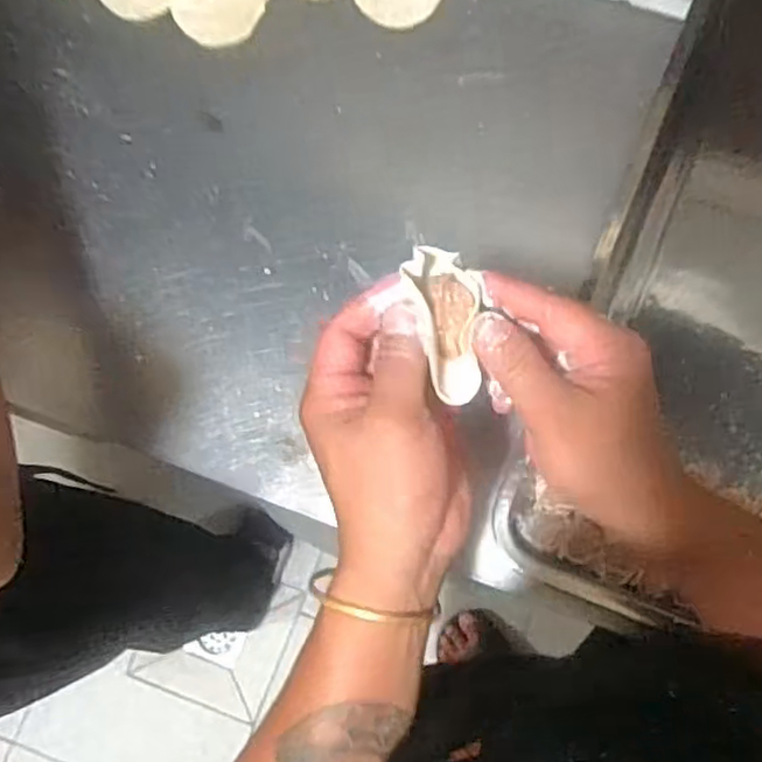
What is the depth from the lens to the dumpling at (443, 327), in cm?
37.4
